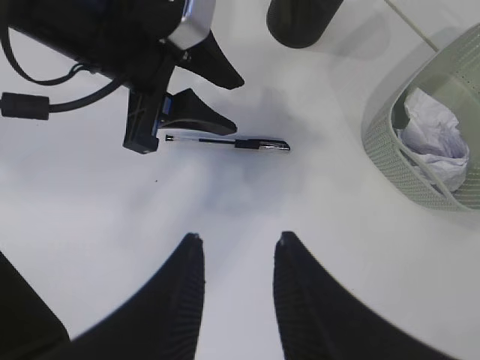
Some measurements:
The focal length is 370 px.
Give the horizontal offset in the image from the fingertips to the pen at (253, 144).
2.5 centimetres right.
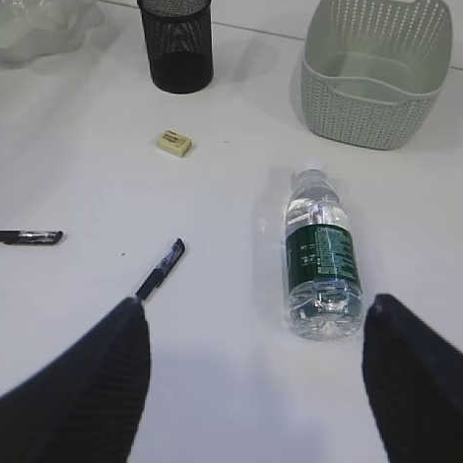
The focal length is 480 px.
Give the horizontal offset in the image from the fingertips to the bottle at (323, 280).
5.9 centimetres right.
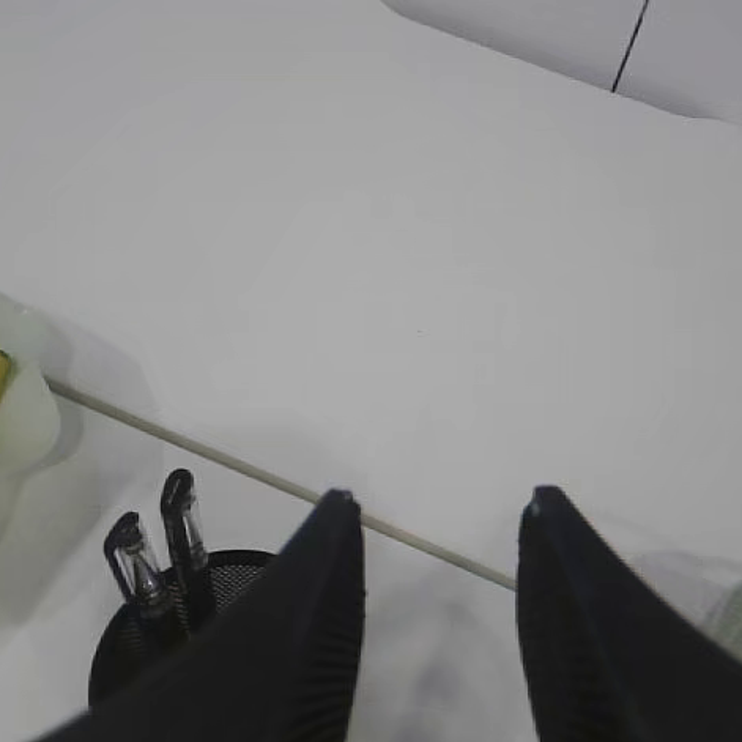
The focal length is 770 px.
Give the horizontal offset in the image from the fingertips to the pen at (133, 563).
9.8 centimetres left.
